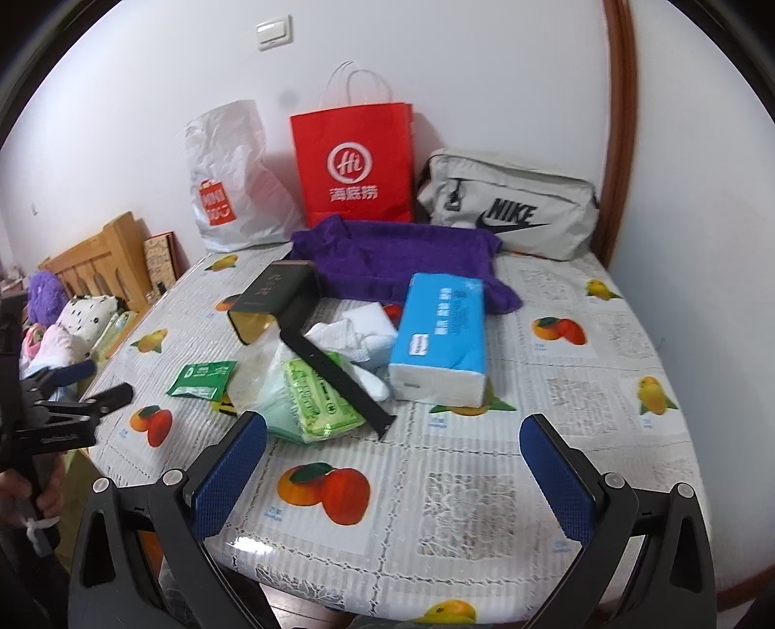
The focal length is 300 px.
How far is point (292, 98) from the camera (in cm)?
51.1
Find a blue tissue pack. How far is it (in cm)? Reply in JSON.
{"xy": [440, 352], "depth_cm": 26.8}
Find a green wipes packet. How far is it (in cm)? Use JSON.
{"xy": [324, 413], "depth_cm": 24.4}
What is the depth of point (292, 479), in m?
0.234
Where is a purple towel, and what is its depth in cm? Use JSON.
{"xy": [369, 261], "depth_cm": 50.7}
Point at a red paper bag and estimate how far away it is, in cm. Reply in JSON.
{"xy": [353, 154], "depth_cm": 49.9}
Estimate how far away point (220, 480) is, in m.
0.068
